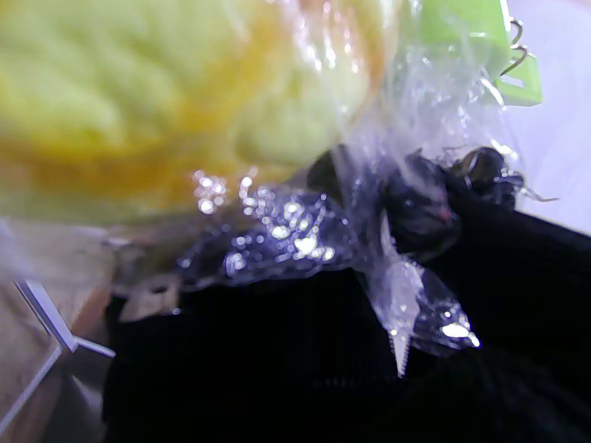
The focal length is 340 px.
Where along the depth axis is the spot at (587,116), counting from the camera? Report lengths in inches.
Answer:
24.1
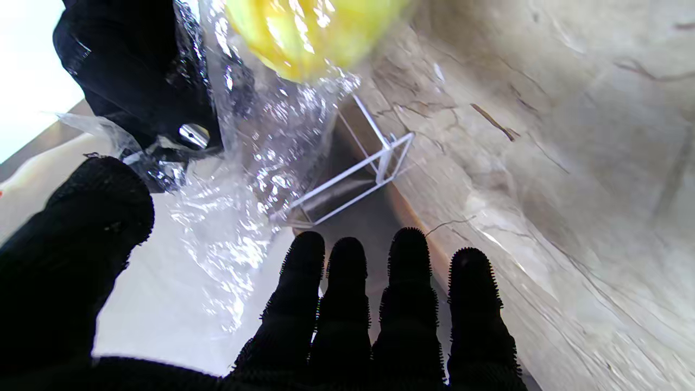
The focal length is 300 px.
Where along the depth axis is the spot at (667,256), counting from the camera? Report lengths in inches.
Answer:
4.3
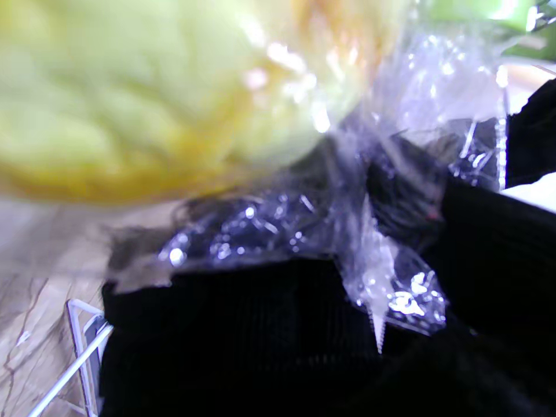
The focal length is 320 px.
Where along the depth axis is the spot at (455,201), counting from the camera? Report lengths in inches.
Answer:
2.9
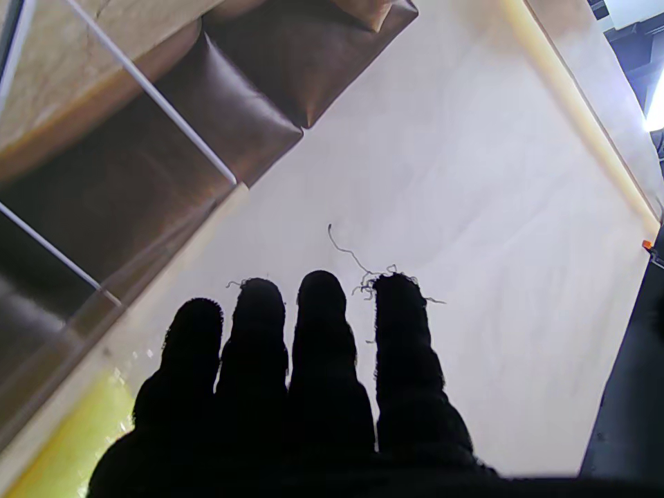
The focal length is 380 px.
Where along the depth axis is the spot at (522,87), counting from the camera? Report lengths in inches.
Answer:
35.8
